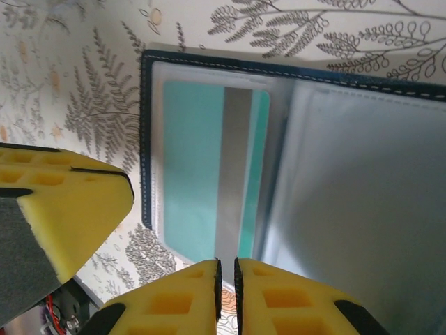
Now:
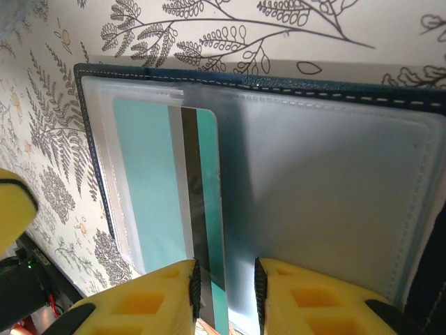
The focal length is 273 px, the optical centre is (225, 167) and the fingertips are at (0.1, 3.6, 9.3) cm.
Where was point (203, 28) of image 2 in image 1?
[369, 21]
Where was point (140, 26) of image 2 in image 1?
[275, 12]
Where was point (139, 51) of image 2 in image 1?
[265, 38]
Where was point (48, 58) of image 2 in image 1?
[120, 37]
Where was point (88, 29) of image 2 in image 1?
[193, 10]
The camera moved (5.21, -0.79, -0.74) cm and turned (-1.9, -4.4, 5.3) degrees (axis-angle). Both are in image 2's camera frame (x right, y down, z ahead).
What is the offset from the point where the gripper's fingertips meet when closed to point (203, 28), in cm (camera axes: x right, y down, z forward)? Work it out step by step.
Match in image 1: (369, 21)
Lens distortion: small
With the camera's turn undone = (369, 21) rotated by (1.9, 4.4, -5.3) degrees = (384, -12)
Shift in x = 384 - 203 = 181 px
Pixels from centre = 384 - 225 = 159 px
Depth = (focal length * move right - pixels from centre * move ahead) / shift = (273 * 5.21 - 159 * (-0.74)) / 181 = (1422.33 - (-117.66)) / 181 = 1539.99 / 181 = 8.5 cm
Right of the camera = (x - centre x) * depth / focal length = (203 - 225) * 8.5 / 273 = -0.7 cm
Down from the camera = (y - centre y) * depth / focal length = (28 - 167) * 8.5 / 273 = -4.3 cm
Offset = (right, down, depth) - fingertips = (-0.7, -4.3, 8.5) - (0.1, 3.6, 9.3) = (-0.8, -7.9, -0.8) cm
Would the fingertips close on that exact spot? no
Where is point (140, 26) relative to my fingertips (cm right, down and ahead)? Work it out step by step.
Match in image 1: (275, 12)
Lens distortion: small
With the camera's turn undone = (275, 12) rotated by (1.9, 4.4, -5.3) degrees = (283, -8)
Shift in x = 283 - 140 = 143 px
Pixels from centre = 283 - 225 = 58 px
Depth = (focal length * move right - pixels from centre * move ahead) / shift = (273 * 5.21 - 58 * (-0.74)) / 143 = (1422.33 - (-42.92)) / 143 = 1465.25 / 143 = 10.2 cm
Right of the camera = (x - centre x) * depth / focal length = (140 - 225) * 10.2 / 273 = -3.2 cm
Down from the camera = (y - centre y) * depth / focal length = (26 - 167) * 10.2 / 273 = -5.3 cm
Offset = (right, down, depth) - fingertips = (-3.2, -5.3, 10.2) - (0.1, 3.6, 9.3) = (-3.3, -8.9, 0.9) cm
Would the fingertips close on that exact spot? no
